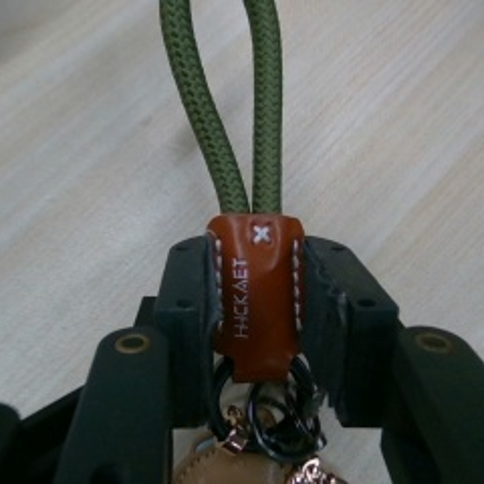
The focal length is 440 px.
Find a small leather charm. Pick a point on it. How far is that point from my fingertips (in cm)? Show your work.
Where the fingertips would meet: at (259, 271), depth ≈ 11.4 cm
Small leather charm: at (259, 238), depth ≈ 9.0 cm
Ahead = object depth - fingertip depth = 9.0 - 11.4 = -2.4 cm
Right of the fingertips ≈ -0.2 cm
Down from the fingertips ≈ -0.8 cm
Total distance = √(ahead² + right² + down²) = √((-2.4)² + (-0.2)² + (-0.8)²) = 2.5 cm
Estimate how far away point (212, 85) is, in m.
0.14
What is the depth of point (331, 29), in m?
0.15
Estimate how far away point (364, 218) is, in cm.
13.4
